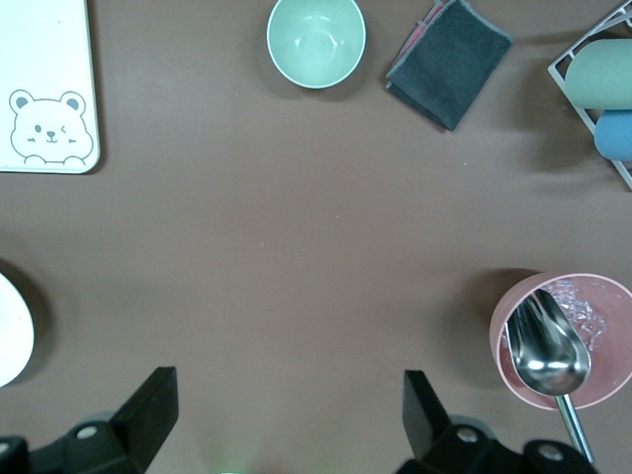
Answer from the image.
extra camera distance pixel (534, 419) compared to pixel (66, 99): 3.4 in
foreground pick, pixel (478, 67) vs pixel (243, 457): pixel (478, 67)
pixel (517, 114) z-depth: 20.6 in
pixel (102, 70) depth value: 20.5 in
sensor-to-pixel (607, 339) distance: 20.9 in
